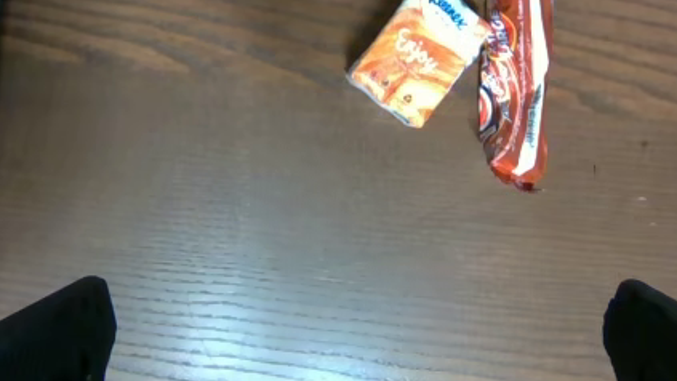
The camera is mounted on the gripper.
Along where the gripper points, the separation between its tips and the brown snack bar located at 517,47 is 22.3cm.
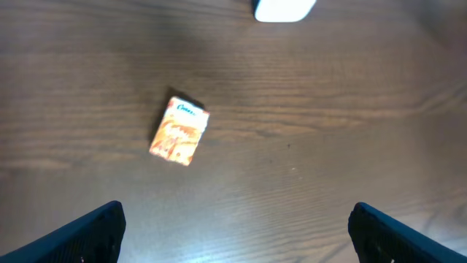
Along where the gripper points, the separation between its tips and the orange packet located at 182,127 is 19.4cm.
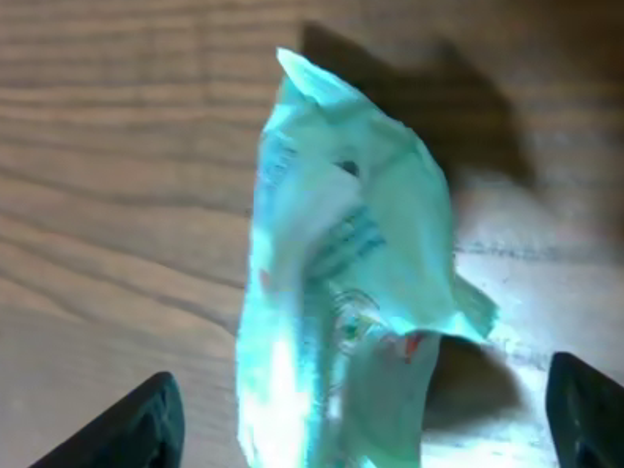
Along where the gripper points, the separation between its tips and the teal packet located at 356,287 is 1.6cm.
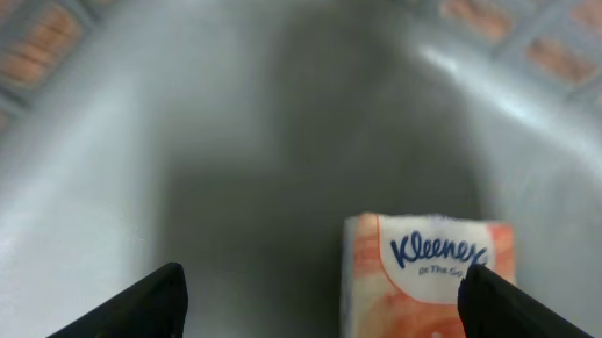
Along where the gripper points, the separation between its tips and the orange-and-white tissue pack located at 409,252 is 1.4cm.
